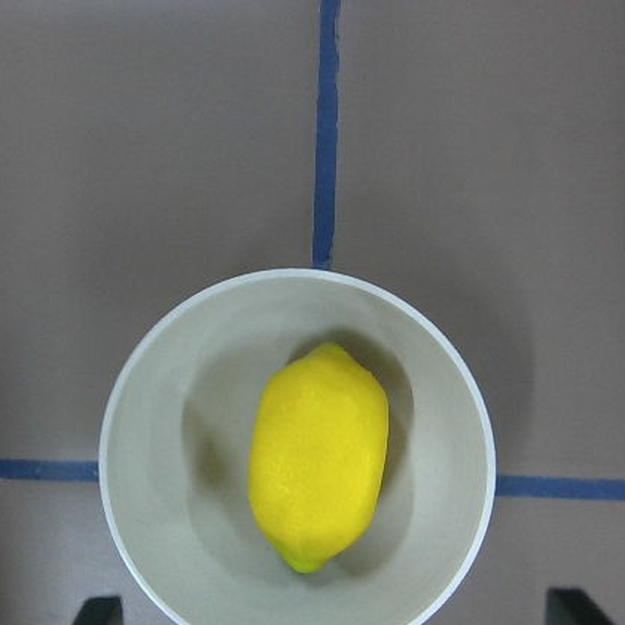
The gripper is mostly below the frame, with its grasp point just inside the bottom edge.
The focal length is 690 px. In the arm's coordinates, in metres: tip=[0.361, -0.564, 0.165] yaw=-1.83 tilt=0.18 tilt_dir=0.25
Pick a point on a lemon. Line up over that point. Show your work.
Lemon: pixel (320, 439)
Where the gripper would land: (335, 516)
Error right in the picture ≈ -0.005 m
Error up in the picture ≈ 0.031 m
Picture right, in the arm's axes = (cos(yaw), sin(yaw)) = (cos(-1.83), sin(-1.83)) = (-0.256, -0.967)
Picture up, in the arm's axes = (-sin(yaw), cos(yaw)) = (0.967, -0.256)
Move = error right * picture right + error up * picture up = -0.005 * (-0.256, -0.967) + 0.031 * (0.967, -0.256) = (0.031, -0.003) m
New position = tip + move = (0.361, -0.564) + (0.031, -0.003) = (0.392, -0.567) m
Distance to move = sqrt(0.031^2 + (-0.003)^2) = 0.031 m
Lined up before the move (within 0.02 m)? 0.031 >= 0.02, so no
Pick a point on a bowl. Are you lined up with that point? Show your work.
Bowl: pixel (188, 390)
Where the gripper would land: (335, 516)
Error right in the picture ≈ -0.064 m
Error up in the picture ≈ 0.051 m
Picture right, in the arm's axes = (cos(yaw), sin(yaw)) = (cos(-1.83), sin(-1.83)) = (-0.256, -0.967)
Picture up, in the arm's axes = (-sin(yaw), cos(yaw)) = (0.967, -0.256)
Move = error right * picture right + error up * picture up = -0.064 * (-0.256, -0.967) + 0.051 * (0.967, -0.256) = (0.066, 0.049) m
New position = tip + move = (0.361, -0.564) + (0.066, 0.049) = (0.427, -0.515) m
Distance to move = sqrt(0.066^2 + 0.049^2) = 0.082 m
Lined up (within 0.02 m)? 0.082 >= 0.02, so no
